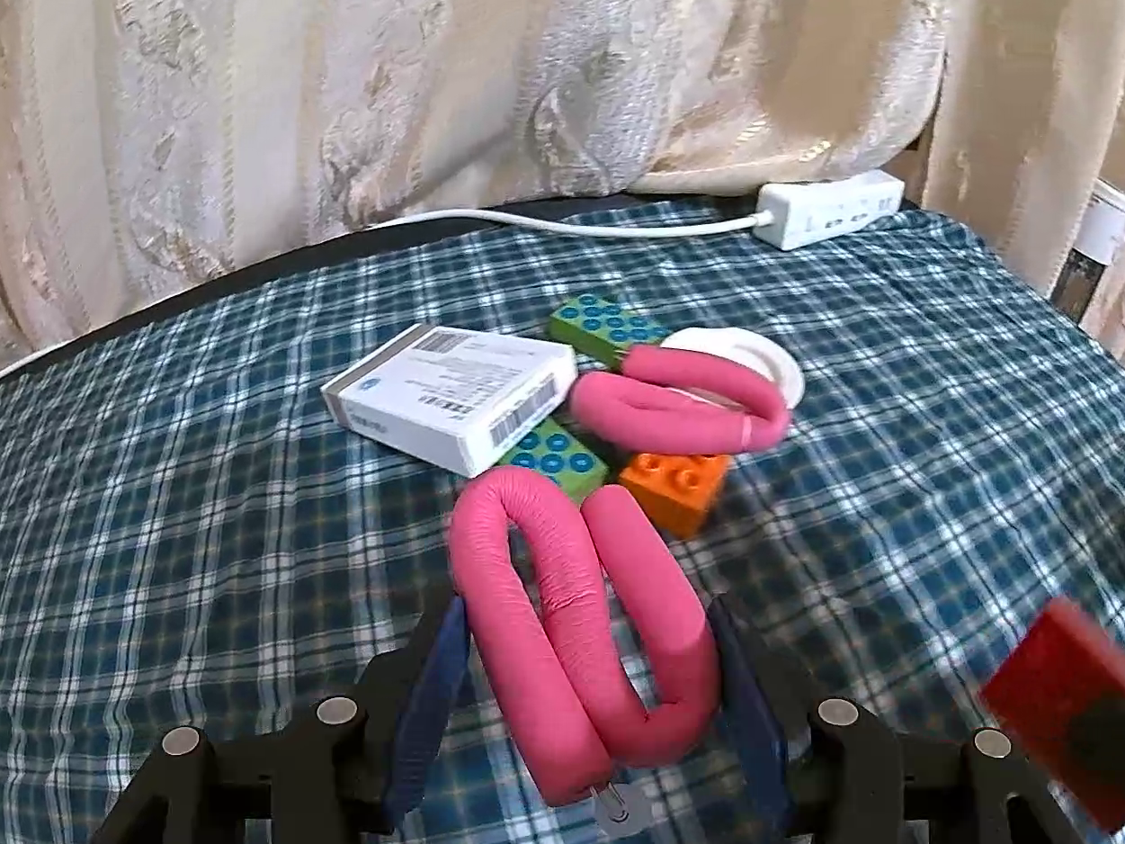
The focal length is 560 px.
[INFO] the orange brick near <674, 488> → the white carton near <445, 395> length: 0.09 m
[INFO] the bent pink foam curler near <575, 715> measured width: 0.05 m
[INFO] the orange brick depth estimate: 0.19 m
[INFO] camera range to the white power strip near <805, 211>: 0.35 m
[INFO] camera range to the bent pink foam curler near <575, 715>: 0.09 m
